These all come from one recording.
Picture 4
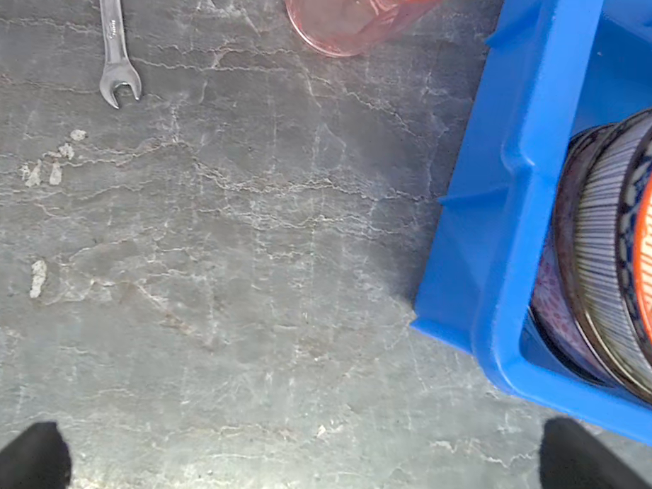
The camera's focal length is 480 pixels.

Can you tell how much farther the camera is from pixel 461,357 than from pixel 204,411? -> around 3.8 centimeters
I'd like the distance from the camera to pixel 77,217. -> around 23.4 centimeters
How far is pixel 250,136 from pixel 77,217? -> around 9.8 centimeters
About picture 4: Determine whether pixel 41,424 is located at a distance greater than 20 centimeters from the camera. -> no
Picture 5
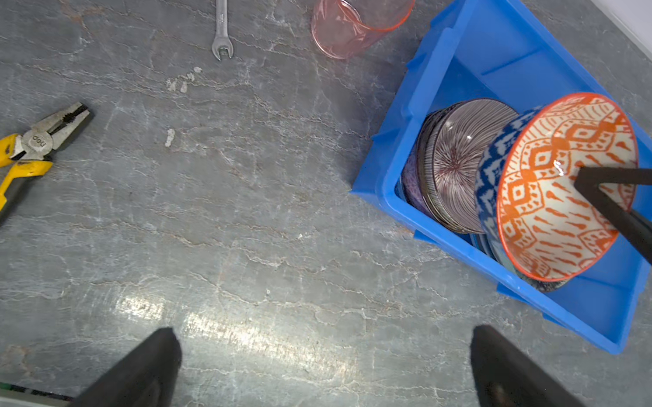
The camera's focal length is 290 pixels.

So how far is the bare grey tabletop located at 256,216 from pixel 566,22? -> around 55.5 centimeters
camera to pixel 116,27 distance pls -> around 25.9 centimeters
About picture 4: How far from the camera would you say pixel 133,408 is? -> around 24.2 centimeters
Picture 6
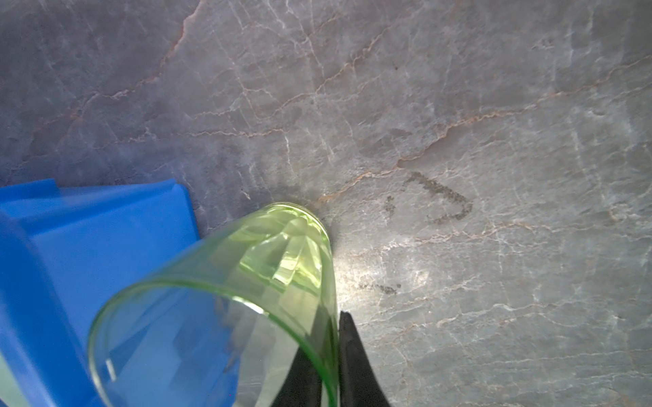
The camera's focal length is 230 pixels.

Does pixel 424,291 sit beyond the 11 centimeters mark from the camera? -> yes
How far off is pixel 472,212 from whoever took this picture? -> around 13.5 centimeters
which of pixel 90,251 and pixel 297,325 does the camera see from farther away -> pixel 90,251
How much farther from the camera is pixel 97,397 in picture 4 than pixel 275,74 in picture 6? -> 10.7 centimeters
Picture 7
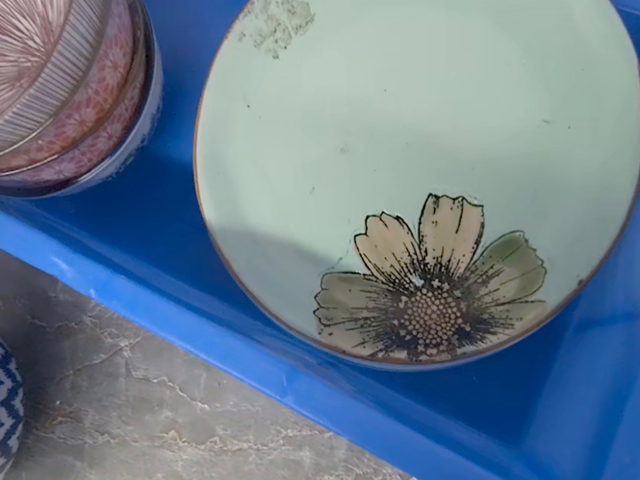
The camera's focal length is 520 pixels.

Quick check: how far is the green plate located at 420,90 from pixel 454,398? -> around 13.8 centimeters
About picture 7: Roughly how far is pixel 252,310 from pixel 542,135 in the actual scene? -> around 15.9 centimeters
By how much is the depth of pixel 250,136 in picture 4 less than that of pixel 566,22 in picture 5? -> 20.2 centimeters
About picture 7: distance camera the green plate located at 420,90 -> around 25.2 centimeters
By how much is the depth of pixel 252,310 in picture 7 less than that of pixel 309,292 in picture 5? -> 6.5 centimeters
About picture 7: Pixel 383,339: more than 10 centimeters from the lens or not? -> yes
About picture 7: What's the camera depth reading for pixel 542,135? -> around 23.5 centimeters
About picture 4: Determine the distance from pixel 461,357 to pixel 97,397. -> around 19.6 centimeters
